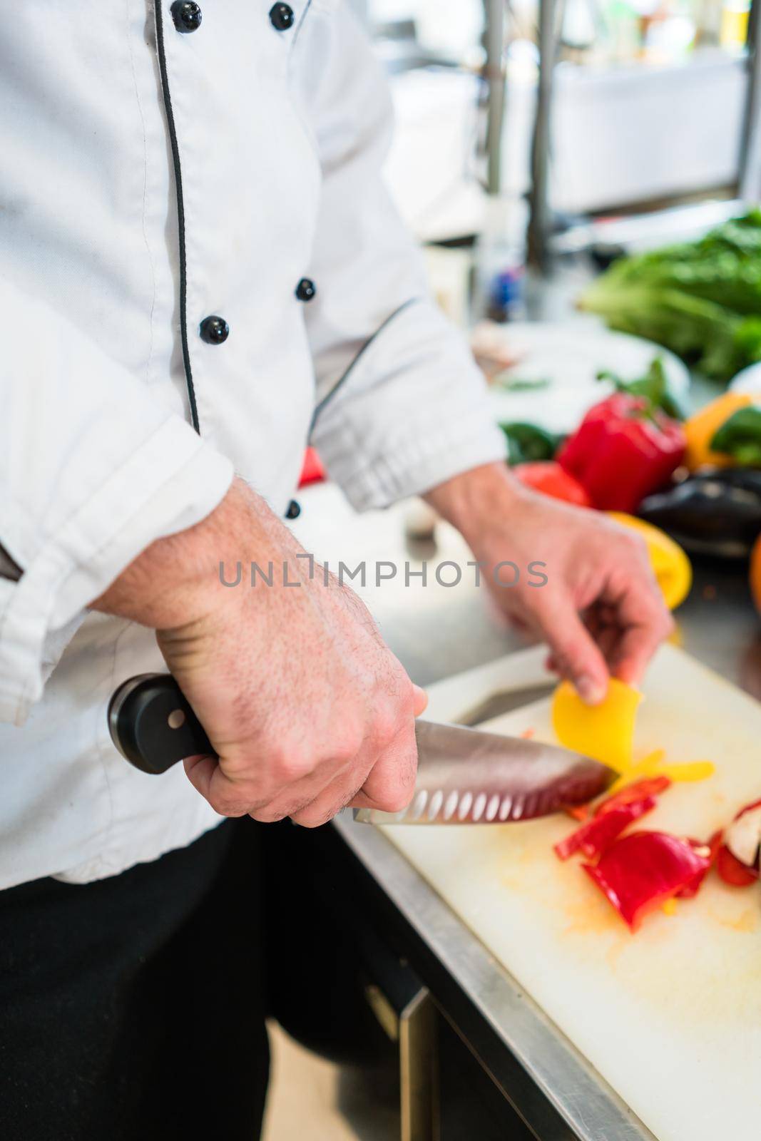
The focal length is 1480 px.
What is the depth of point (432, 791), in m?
0.833
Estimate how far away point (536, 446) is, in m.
1.274
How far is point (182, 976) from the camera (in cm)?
91.4
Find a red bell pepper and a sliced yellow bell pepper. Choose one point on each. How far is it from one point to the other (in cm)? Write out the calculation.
Red bell pepper: at (623, 451), depth: about 117.5 cm
Sliced yellow bell pepper: at (598, 724), depth: about 93.3 cm
Gap in the image plane: about 20.0 cm
Depth gap = 117.5 - 93.3 = 24.2 cm
Distance = sqrt(gap in the image plane^2 + depth gap^2) = sqrt(20.0^2 + 24.2^2) = 31.4 cm
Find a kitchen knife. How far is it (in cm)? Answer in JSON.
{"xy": [441, 779], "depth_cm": 83.3}
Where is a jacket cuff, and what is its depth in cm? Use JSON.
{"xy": [407, 412], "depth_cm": 96.1}
